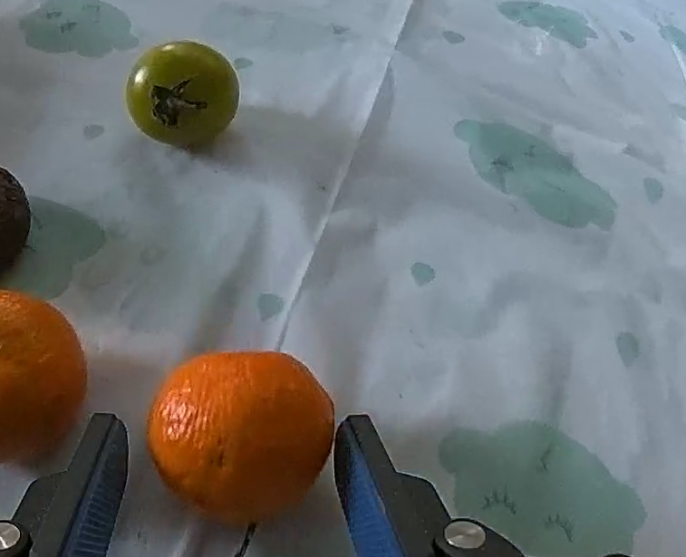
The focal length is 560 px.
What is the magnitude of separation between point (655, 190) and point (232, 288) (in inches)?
7.57

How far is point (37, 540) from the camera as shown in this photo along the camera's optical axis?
2.67 inches

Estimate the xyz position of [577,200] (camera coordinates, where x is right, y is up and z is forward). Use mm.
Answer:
(94, 30, 206)

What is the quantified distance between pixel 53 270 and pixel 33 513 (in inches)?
3.49

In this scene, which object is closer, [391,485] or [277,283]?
[391,485]

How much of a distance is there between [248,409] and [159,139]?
4.27 inches

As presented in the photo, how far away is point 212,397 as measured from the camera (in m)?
0.103

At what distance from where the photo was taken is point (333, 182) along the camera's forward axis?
184 millimetres

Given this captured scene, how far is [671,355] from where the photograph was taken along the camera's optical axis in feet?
0.581

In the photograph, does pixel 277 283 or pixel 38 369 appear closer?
pixel 38 369

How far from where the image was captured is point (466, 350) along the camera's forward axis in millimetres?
161

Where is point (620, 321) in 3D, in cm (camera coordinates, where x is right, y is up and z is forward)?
(9.9, -1.4, 17.9)

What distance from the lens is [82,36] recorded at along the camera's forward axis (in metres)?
0.207

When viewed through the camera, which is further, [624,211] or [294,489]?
[624,211]

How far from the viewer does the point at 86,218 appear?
15.9 cm

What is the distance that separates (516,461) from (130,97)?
0.528 feet

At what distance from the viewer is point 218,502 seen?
0.102 meters
